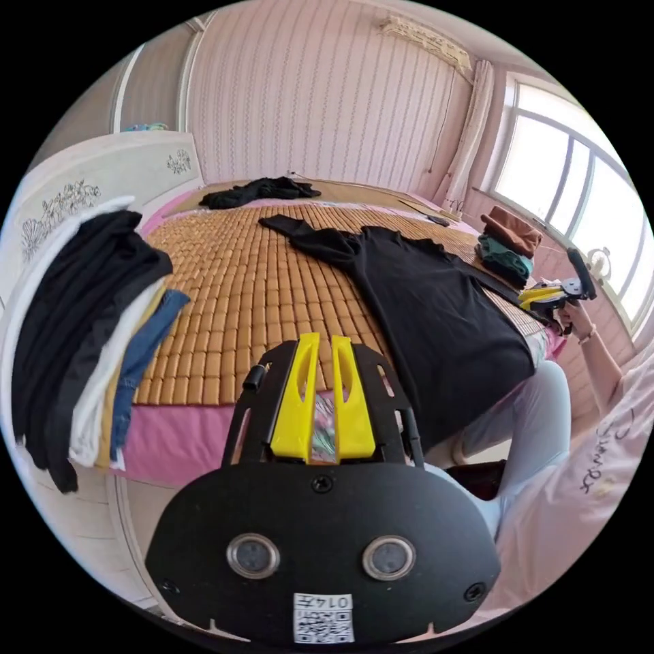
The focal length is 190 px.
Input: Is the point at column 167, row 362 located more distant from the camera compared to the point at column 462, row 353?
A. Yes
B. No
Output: B.
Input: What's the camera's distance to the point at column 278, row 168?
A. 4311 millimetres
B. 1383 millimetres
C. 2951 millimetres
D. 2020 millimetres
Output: B.
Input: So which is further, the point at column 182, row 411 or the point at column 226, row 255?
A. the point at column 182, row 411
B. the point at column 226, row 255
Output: B.
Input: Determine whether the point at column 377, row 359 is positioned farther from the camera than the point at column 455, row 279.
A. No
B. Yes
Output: A.
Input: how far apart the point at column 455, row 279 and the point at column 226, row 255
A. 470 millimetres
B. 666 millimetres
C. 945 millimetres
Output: B.
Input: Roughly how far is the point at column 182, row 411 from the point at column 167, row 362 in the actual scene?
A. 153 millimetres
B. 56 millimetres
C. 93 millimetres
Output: C.
